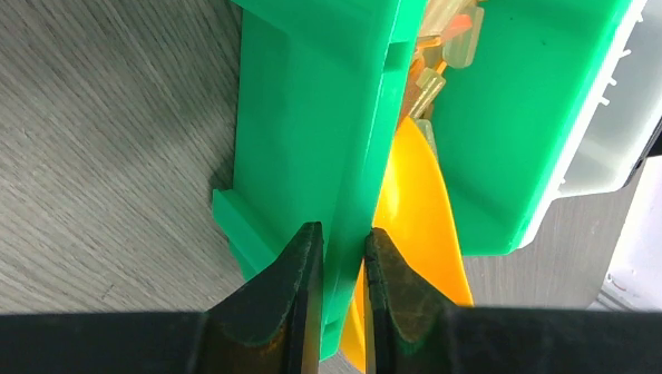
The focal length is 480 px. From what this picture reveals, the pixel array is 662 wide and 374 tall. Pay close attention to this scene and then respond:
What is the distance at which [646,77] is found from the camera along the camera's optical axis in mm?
252

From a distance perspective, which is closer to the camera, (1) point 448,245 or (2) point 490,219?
(1) point 448,245

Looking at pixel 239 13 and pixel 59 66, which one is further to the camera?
pixel 239 13

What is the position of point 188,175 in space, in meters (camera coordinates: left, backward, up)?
(0.054, -0.185, 0.005)

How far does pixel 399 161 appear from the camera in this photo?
193mm

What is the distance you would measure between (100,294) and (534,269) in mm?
502

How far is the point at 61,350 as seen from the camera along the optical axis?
0.033 m

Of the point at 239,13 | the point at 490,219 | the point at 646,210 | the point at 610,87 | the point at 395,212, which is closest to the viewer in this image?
the point at 239,13

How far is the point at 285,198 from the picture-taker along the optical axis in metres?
0.159

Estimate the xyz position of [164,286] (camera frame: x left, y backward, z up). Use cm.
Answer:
(7.1, -20.9, -4.2)

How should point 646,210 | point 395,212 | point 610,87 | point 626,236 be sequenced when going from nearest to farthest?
point 395,212 < point 610,87 < point 646,210 < point 626,236

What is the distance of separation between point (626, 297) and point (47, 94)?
107.3cm

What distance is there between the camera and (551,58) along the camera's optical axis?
0.594ft

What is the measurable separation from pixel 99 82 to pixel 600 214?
651 millimetres

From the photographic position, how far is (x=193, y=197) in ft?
0.632

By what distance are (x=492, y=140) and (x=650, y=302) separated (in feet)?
2.937

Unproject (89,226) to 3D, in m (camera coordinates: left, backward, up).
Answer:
(0.084, -0.171, -0.014)

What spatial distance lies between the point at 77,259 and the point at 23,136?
53 millimetres

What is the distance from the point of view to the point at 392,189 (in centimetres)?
19.3

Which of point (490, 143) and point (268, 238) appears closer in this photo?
point (268, 238)

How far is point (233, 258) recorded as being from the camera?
22.7 centimetres

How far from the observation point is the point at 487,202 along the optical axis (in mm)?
221

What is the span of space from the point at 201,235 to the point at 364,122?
120 mm
